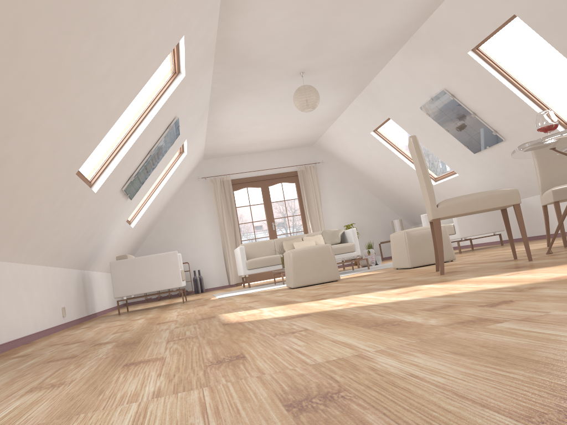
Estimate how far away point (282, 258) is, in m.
6.581
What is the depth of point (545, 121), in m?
3.190
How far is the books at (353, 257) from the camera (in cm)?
673.0
